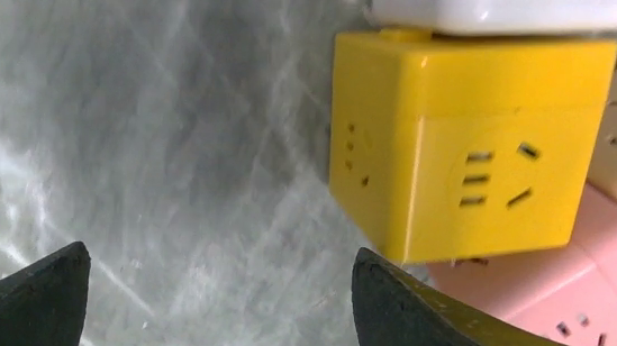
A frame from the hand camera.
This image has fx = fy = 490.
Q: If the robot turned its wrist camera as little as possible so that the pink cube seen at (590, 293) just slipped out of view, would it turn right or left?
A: Left.
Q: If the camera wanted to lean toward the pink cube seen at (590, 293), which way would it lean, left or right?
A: Right.
